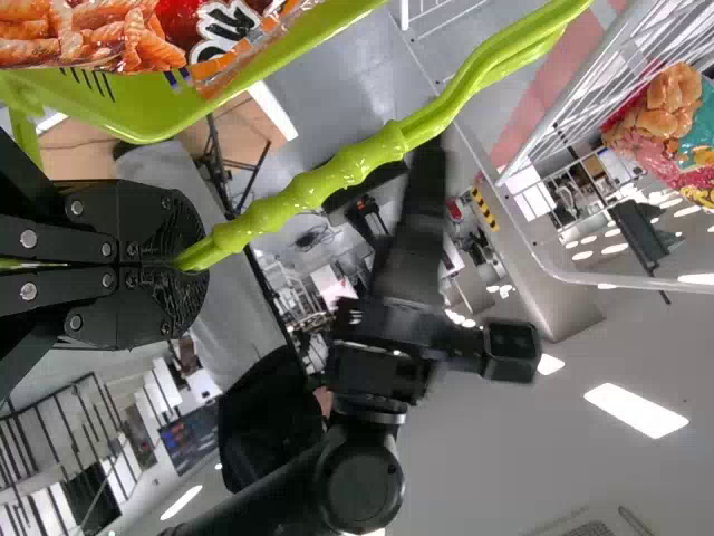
So how far is pixel (x=340, y=373) from pixel (x=267, y=508) (cm)? Format: JSON
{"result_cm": 12.9}
So how far is pixel (x=432, y=298) from pixel (x=73, y=329) (cm)? Format: JSON
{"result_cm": 22.6}
So how far is pixel (x=113, y=319) from pixel (x=424, y=245) (cm)? Format: JSON
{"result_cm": 20.5}
Looking at this photo, what's the depth of pixel (x=113, y=319) (cm)? Format: JSON
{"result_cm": 14.9}
does pixel (x=432, y=298) sit further than 80 centimeters away from the lens
Format: JSON
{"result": false}
Where along the depth axis is pixel (x=424, y=245), counting from the camera (cm)? Format: JSON
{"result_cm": 30.3}
